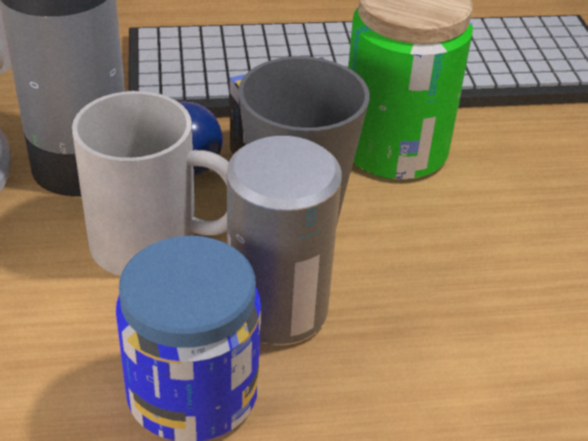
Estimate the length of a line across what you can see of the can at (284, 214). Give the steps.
Actual span ≈ 13.2 cm
Edges: (284, 136), (284, 344)
Span in the image = 344 − 136 = 208 px
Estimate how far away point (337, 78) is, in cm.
63.1
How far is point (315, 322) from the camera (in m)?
0.58
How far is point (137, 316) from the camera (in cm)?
47.5
